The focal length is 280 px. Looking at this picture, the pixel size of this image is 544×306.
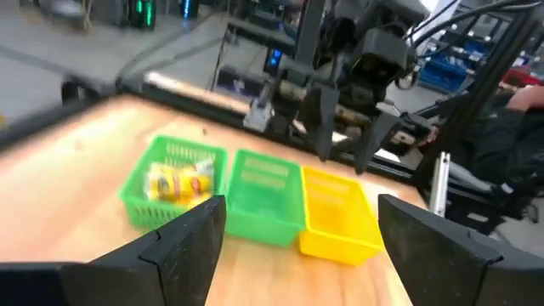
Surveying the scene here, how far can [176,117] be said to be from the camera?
60.8cm

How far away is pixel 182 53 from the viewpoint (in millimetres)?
3611

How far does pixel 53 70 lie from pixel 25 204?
2.75 m

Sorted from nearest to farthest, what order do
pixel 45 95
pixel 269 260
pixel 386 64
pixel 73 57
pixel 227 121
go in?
1. pixel 386 64
2. pixel 269 260
3. pixel 227 121
4. pixel 45 95
5. pixel 73 57

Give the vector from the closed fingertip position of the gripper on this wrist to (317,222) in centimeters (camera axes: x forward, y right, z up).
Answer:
(34.5, 6.1, -9.1)

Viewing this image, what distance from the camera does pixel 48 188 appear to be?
1.158 ft

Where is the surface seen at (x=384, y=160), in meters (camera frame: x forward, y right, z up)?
(0.700, 0.281, -0.011)

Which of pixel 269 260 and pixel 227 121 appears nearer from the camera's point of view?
pixel 269 260

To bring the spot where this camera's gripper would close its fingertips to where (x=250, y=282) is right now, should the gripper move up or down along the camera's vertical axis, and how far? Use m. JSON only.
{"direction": "down", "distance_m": 0.132}

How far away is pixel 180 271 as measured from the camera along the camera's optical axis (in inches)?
2.69

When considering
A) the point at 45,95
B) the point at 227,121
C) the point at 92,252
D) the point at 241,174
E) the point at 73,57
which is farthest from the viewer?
the point at 73,57

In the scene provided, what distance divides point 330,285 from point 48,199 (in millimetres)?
373

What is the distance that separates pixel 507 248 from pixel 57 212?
0.41 metres

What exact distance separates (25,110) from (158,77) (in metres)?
1.75

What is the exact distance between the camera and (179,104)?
2.082ft

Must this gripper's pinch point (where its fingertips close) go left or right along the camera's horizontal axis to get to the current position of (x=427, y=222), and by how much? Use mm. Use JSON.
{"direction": "right", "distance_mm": 34}

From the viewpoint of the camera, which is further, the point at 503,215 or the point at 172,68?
the point at 172,68

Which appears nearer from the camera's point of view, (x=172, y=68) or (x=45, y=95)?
(x=45, y=95)

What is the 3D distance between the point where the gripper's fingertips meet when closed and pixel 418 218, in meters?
0.04

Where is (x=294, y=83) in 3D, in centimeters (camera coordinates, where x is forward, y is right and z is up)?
(30.5, 2.2, 8.0)

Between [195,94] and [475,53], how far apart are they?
19.693 ft

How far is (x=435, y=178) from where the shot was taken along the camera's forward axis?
2.000 feet

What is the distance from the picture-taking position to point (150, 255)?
61mm

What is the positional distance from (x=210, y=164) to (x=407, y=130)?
0.919 feet

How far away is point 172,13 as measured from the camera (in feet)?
15.60

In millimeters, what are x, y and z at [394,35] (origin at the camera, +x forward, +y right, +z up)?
(306, 135, 135)

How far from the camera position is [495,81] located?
0.53 m
